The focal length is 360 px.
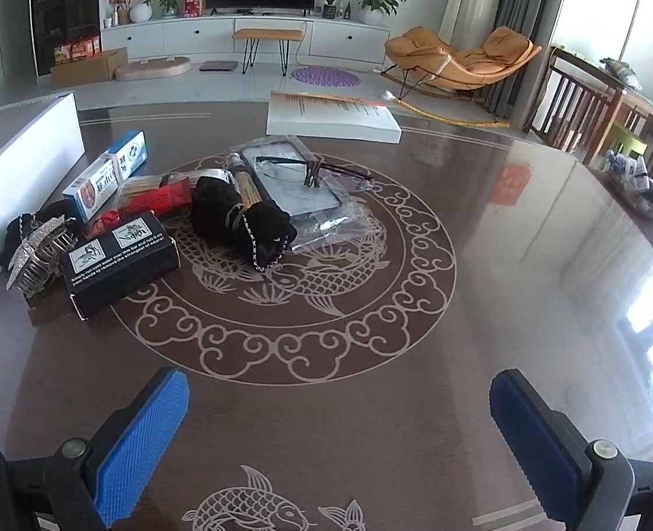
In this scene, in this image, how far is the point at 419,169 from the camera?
0.471m

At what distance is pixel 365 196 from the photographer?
405 millimetres

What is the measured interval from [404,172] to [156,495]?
1.460ft

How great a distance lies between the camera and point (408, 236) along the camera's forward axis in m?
0.365

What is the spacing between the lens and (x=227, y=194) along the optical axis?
314 mm

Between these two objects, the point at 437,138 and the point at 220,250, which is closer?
the point at 220,250

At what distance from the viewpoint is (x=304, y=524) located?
17.1 cm

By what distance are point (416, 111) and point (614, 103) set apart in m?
1.183

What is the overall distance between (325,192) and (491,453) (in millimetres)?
300

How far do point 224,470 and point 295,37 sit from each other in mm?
2532

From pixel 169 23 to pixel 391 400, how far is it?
3003 millimetres

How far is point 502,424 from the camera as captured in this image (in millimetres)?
94

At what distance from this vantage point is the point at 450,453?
21.0cm

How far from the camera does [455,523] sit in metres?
0.175

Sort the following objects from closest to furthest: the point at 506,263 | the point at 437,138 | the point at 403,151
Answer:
the point at 506,263
the point at 403,151
the point at 437,138

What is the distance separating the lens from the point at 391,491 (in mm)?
191

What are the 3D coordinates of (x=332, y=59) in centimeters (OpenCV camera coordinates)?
(3.8, -159.5, 245.9)

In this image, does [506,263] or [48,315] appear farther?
[506,263]

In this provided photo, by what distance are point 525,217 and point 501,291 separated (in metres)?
0.167

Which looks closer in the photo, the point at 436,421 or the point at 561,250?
the point at 436,421

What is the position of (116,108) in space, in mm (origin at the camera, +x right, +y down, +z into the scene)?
(-395, -294, 542)

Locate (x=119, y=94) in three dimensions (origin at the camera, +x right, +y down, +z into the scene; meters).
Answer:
(-1.410, -1.157, 1.933)

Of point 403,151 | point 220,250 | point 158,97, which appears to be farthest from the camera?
point 158,97
